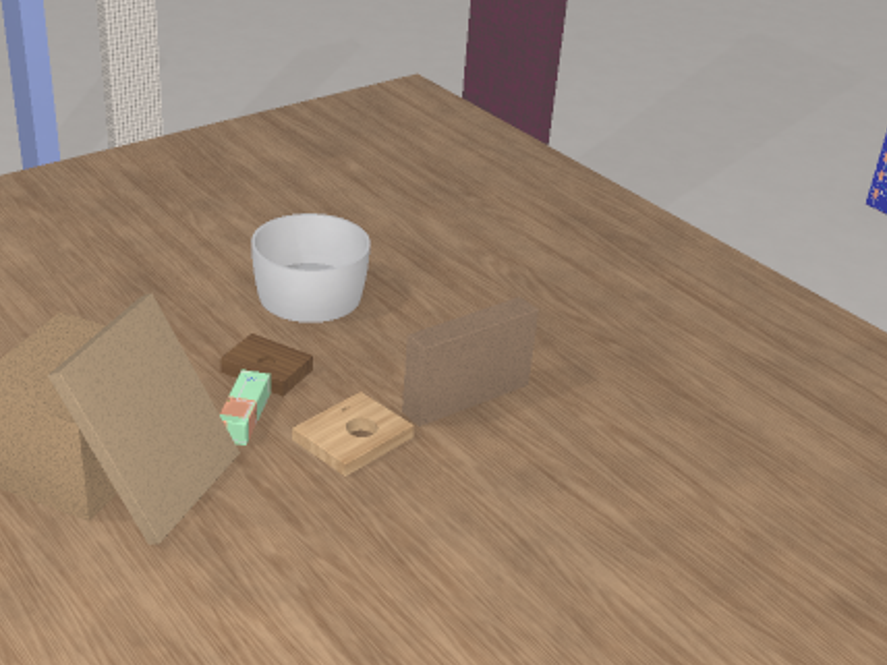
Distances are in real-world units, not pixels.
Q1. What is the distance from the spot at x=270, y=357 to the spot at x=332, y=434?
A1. around 13cm

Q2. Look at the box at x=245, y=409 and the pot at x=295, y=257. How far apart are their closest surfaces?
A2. around 13cm

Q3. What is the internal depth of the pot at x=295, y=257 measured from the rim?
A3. around 6cm

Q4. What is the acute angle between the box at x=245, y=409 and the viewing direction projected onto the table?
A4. around 6 degrees

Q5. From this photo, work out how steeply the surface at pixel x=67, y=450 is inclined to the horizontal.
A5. around 90 degrees

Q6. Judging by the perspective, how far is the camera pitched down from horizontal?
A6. around 33 degrees

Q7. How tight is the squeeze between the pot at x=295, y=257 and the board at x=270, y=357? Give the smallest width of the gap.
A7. around 6cm

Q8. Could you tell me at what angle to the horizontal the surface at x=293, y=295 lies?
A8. around 83 degrees

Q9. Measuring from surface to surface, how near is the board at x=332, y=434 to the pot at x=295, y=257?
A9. around 14cm

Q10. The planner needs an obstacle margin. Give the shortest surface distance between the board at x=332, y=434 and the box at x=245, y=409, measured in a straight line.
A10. around 4cm

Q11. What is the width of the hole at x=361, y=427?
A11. around 3cm

